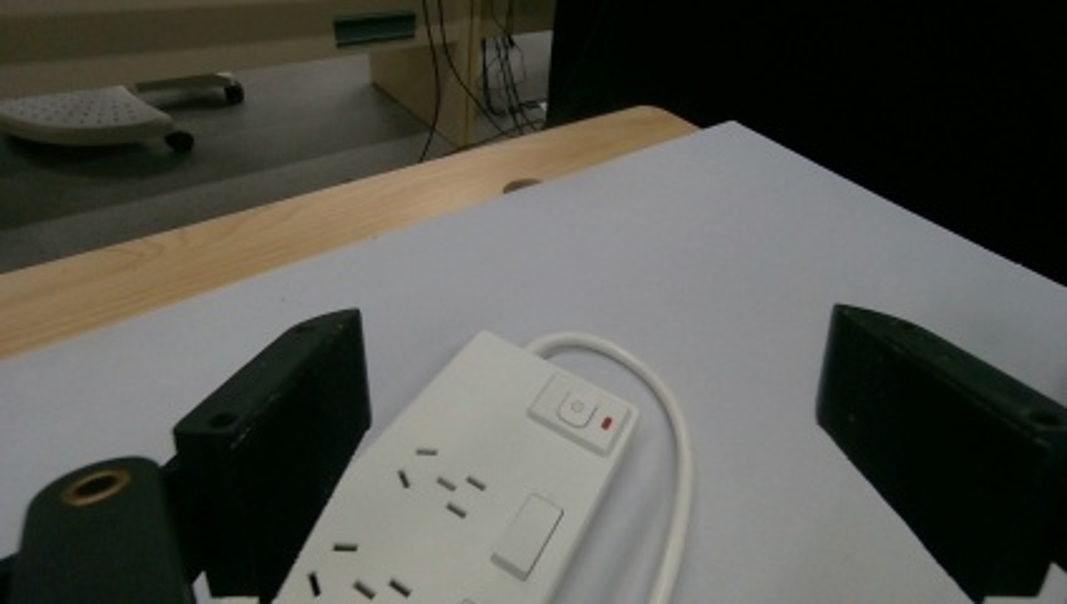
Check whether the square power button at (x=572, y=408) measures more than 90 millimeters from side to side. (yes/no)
no

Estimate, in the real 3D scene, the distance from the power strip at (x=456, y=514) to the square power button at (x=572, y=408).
They're about 66 millimeters apart.

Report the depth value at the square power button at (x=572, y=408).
I'd estimate 232 millimeters.

